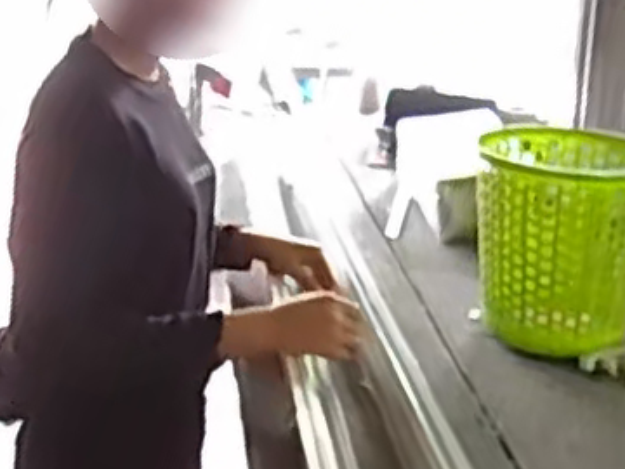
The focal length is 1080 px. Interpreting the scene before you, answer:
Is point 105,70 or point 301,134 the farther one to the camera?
point 301,134

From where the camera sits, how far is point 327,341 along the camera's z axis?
1305 mm

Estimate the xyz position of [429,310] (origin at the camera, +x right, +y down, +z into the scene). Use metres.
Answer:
(0.170, 0.109, 1.573)

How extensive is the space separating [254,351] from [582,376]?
411 millimetres

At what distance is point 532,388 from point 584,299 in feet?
0.464

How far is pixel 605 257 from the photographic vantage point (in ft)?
4.462

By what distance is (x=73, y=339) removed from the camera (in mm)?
1419

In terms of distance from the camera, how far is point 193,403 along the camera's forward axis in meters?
1.573

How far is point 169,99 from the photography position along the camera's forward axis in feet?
4.811

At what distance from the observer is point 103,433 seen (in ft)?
4.922

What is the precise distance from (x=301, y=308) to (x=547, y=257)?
32.0 centimetres

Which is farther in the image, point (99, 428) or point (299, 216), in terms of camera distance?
point (299, 216)

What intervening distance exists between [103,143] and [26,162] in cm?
9.6

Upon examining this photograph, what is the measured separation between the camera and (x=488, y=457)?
1.144 m

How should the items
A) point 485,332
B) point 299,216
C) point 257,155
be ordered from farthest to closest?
point 257,155 → point 299,216 → point 485,332

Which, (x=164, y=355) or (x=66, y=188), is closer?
(x=66, y=188)

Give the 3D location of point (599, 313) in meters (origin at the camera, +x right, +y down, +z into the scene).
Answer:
(0.368, 0.102, 1.375)

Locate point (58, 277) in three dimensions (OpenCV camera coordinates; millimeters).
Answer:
(-310, 50, 1367)

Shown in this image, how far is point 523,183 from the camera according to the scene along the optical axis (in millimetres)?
1371

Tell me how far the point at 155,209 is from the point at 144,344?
0.199 m

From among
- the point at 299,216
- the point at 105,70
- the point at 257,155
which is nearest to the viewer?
the point at 105,70

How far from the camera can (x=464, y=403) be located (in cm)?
125.2

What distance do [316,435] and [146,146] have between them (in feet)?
1.376
